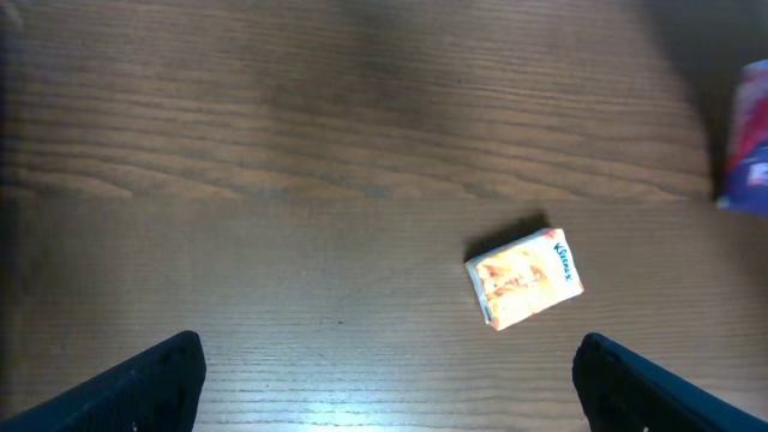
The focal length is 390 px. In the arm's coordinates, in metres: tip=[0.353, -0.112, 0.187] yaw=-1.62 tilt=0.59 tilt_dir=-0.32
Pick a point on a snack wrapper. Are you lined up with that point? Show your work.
Snack wrapper: pixel (523, 275)
Where the gripper would land: (337, 292)
Gap right in the image ≈ 0.133 m
Gap up in the image ≈ 0.014 m
Image right, in the arm's axes = (cos(yaw), sin(yaw)) = (cos(-1.62), sin(-1.62)) = (-0.049, -0.999)
Image up, in the arm's axes = (-sin(yaw), cos(yaw)) = (0.999, -0.049)
Move = gap right × image right + gap up × image up = 0.133 × (-0.049, -0.999) + 0.014 × (0.999, -0.049) = (0.007, -0.134) m
Target = tip + move = (0.353, -0.112) + (0.007, -0.134) = (0.360, -0.246) m
Distance to move = √(0.007² + (-0.134)²) = 0.134 m
Lined up (within 0.02 m)? 0.134 ≥ 0.02, so no
